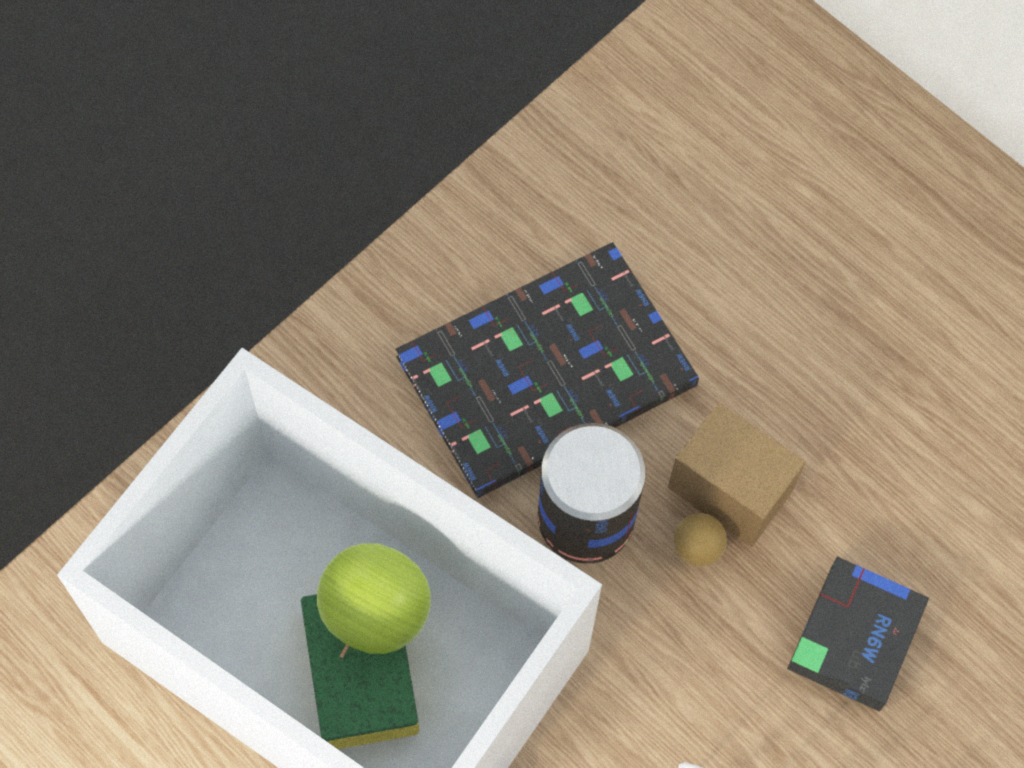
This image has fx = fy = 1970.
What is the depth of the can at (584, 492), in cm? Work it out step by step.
Real size: about 7.1 cm
Edge pixels: (540, 486), (639, 500)
Apparent size = sqrt((639 - 540)^2 + (500 - 486)^2) = 100 px
Depth = focal length * real size / apparent size = 1970 * 7.1 / 100 = 139.9 cm
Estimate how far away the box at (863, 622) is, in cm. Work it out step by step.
Real size: about 9.3 cm
Edge pixels: (834, 690), (883, 577)
Apparent size = sqrt((883 - 834)^2 + (690 - 577)^2) = 123 px
Depth = focal length * real size / apparent size = 1970 * 9.3 / 123 = 149.0 cm
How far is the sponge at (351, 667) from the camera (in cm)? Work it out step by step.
Real size: about 6.9 cm
Edge pixels: (312, 674), (407, 658)
Apparent size = sqrt((407 - 312)^2 + (674 - 658)^2) = 96 px
Depth = focal length * real size / apparent size = 1970 * 6.9 / 96 = 141.6 cm
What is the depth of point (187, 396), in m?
2.218
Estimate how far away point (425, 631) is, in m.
1.462
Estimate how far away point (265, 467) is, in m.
1.509
